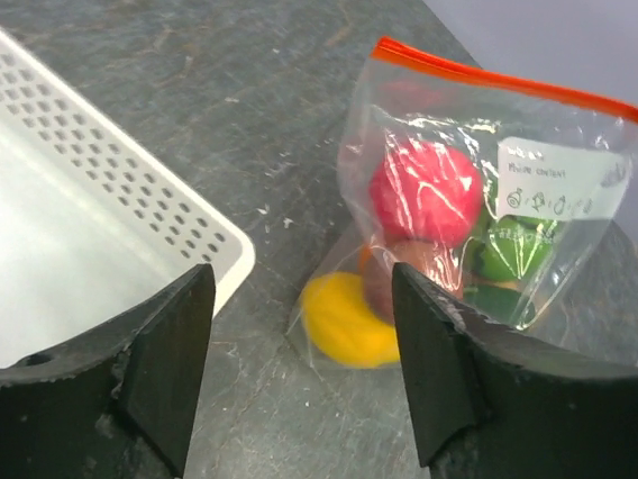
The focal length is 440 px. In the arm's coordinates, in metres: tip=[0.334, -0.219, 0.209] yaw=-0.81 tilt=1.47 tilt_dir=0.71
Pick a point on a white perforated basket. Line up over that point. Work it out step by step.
White perforated basket: pixel (94, 198)
Going straight down, the gripper lands at: (192, 388)
Offset right in the picture ≈ -0.092 m
Offset up in the picture ≈ 0.128 m
Picture right, in the arm's axes = (cos(yaw), sin(yaw)) = (cos(-0.81), sin(-0.81)) = (0.689, -0.724)
Picture up, in the arm's axes = (-sin(yaw), cos(yaw)) = (0.724, 0.689)
Move = offset right × picture right + offset up × picture up = -0.092 × (0.689, -0.724) + 0.128 × (0.724, 0.689) = (0.029, 0.155) m
Goal = tip + move = (0.334, -0.219) + (0.029, 0.155) = (0.363, -0.064) m
Length of the move = √(0.029² + 0.155²) = 0.158 m
Already lined up (within 0.02 m)? 0.158 ≥ 0.02, so no
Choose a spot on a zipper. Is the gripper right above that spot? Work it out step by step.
Zipper: pixel (591, 102)
Going straight down, the gripper lands at: (192, 388)
Offset right in the picture ≈ 0.210 m
Offset up in the picture ≈ 0.159 m
Picture right, in the arm's axes = (cos(yaw), sin(yaw)) = (cos(-0.81), sin(-0.81)) = (0.689, -0.724)
Picture up, in the arm's axes = (-sin(yaw), cos(yaw)) = (0.724, 0.689)
Move = offset right × picture right + offset up × picture up = 0.210 × (0.689, -0.724) + 0.159 × (0.724, 0.689) = (0.260, -0.042) m
Goal = tip + move = (0.334, -0.219) + (0.260, -0.042) = (0.594, -0.261) m
Length of the move = √(0.260² + (-0.042)²) = 0.263 m
Lined up (within 0.02 m)? 0.263 ≥ 0.02, so no
